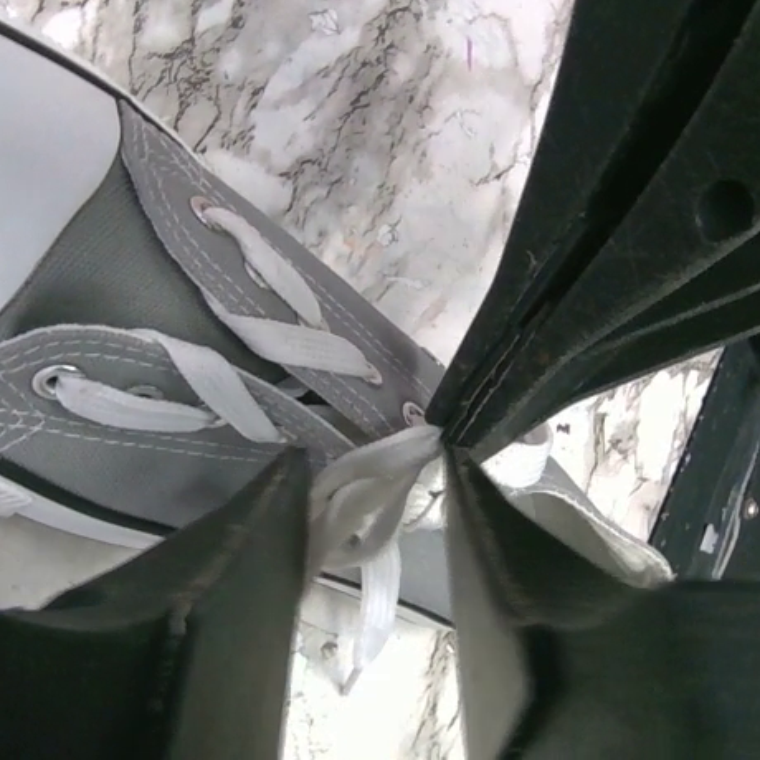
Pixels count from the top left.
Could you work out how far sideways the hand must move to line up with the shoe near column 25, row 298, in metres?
Left by 0.061 m.

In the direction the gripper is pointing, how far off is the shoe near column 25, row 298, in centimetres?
1.1 cm.

